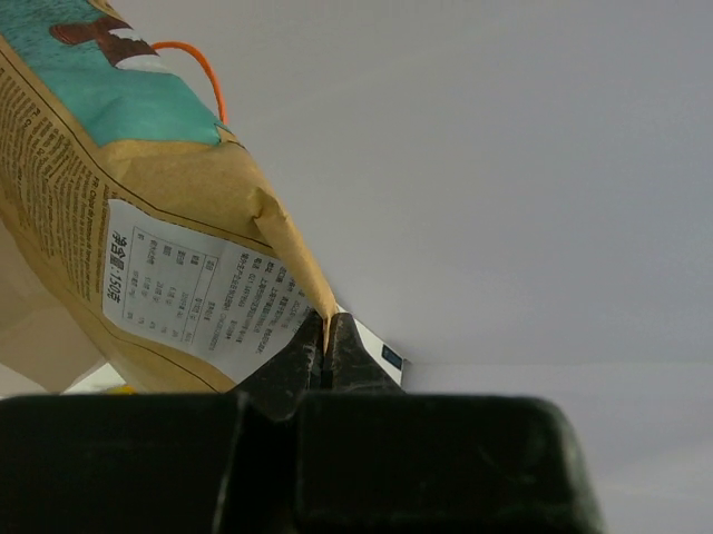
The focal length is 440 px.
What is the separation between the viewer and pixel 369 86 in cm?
45.0

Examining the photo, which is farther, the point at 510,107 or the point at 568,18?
the point at 510,107

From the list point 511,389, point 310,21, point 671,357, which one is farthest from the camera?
point 511,389

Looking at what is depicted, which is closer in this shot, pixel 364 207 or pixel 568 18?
pixel 568 18

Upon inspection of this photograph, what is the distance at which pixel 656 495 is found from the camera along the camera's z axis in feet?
2.582

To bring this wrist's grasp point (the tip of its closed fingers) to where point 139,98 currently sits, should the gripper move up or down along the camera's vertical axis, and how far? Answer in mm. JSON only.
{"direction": "up", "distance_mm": 75}

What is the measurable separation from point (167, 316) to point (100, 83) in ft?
0.269

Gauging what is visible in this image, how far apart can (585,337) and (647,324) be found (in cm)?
11.5

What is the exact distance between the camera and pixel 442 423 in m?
0.033

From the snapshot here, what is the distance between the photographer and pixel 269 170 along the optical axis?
60.1 cm

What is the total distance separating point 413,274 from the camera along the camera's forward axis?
2.523 feet

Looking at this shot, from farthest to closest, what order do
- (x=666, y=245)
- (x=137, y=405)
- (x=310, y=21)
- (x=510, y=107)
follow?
(x=666, y=245) > (x=510, y=107) > (x=310, y=21) > (x=137, y=405)

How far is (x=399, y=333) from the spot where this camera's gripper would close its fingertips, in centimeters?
88.0

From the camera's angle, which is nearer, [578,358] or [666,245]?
[666,245]

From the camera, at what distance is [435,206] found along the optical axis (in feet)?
1.957

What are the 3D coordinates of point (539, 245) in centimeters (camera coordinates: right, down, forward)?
(27.5, -3.7, 62.6)

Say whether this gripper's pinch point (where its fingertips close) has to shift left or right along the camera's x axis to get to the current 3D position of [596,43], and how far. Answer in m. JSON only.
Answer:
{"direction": "right", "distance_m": 0.218}

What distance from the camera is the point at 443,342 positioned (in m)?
1.005

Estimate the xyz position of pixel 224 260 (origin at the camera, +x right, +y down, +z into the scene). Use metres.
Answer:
(-0.039, -0.003, 0.140)

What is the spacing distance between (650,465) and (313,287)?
962mm

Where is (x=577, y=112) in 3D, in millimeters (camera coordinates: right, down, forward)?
(227, -157, 429)

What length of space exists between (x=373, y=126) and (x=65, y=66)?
1.257 feet

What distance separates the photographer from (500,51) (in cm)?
39.2

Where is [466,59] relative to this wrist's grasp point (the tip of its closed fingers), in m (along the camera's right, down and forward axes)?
(0.115, -0.214, 0.255)

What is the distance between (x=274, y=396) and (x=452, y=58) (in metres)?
0.412

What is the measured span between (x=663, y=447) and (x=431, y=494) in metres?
1.029

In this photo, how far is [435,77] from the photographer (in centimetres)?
42.7
